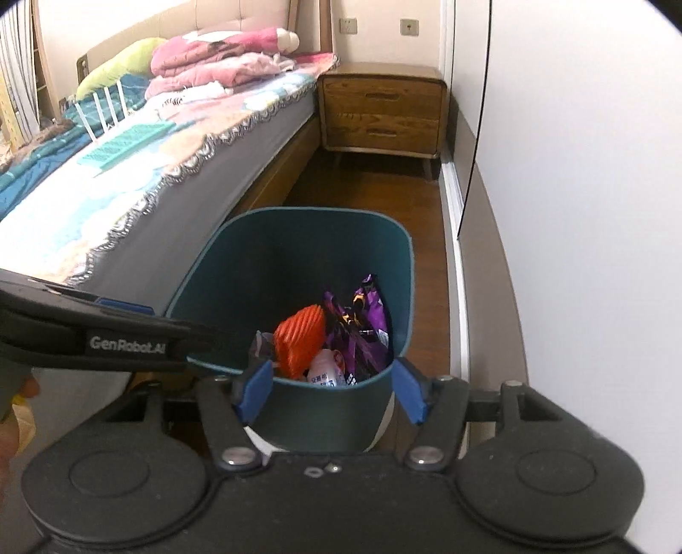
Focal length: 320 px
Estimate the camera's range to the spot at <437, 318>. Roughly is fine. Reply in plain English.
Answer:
The distance between the lens and the spot at <437, 318> is 79 cm.
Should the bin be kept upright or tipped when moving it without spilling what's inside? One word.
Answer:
Upright
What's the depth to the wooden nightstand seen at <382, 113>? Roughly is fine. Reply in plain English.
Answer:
From the viewpoint of this photo, the wooden nightstand seen at <382, 113> is 107 cm away.
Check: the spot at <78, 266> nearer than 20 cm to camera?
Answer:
no
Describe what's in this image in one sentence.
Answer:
A gripper is in front of an open bin with a few items inside, in a narrow gap between a bed and white cabinet doors, with a wooden nightstand at the back.
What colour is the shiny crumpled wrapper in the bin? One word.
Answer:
Purple
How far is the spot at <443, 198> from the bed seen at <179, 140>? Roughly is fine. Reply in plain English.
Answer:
The distance separating the spot at <443, 198> and the bed seen at <179, 140> is roughly 91 cm.
